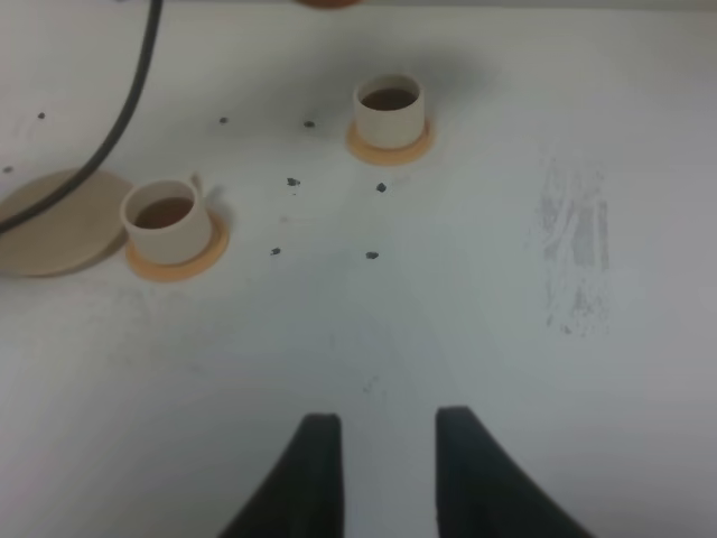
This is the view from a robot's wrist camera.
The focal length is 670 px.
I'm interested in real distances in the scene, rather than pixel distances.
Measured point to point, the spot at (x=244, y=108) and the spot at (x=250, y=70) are 6 centimetres apart.
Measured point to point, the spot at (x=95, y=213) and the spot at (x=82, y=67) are 21 centimetres apart.
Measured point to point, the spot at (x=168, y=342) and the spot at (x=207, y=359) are 3 centimetres apart.
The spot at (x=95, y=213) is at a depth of 45 centimetres.
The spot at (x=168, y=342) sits 38 centimetres from the camera.
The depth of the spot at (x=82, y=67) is 59 centimetres.
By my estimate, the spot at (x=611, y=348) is 36 centimetres from the camera.
